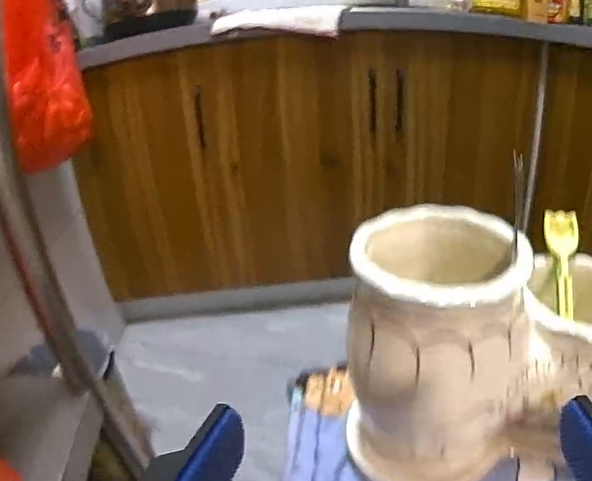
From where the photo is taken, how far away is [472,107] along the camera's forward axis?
0.99 metres

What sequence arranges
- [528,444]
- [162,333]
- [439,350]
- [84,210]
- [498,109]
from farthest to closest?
[162,333], [84,210], [498,109], [528,444], [439,350]

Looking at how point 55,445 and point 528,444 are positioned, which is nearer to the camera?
point 528,444

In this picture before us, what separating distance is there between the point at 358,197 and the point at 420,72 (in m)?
0.35

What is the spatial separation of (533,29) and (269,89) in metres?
0.64

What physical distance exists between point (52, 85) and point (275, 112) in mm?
511

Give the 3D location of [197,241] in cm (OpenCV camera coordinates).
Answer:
(-26.4, 0.0, 116.5)

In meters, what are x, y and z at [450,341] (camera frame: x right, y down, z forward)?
(0.062, 0.041, 0.170)

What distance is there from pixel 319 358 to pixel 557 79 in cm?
90.8

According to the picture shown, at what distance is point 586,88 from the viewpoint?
2.506 feet

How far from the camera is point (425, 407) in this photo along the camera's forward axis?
183 millimetres

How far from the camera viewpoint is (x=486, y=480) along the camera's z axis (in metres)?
0.23

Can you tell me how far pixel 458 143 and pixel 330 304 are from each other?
0.57 meters

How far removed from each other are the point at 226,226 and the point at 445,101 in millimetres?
628

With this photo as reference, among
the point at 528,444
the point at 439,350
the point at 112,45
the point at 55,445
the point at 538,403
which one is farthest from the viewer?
the point at 112,45

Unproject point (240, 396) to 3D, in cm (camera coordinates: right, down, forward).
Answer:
(-14.2, 36.0, 99.9)

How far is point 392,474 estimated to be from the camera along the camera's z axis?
0.23 meters

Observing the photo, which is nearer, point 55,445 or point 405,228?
point 405,228

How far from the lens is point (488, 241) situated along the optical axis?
20.7 centimetres

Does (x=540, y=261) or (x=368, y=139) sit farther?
(x=368, y=139)

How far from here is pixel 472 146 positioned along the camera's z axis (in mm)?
1038

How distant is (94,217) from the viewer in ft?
3.67

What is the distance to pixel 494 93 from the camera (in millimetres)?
972
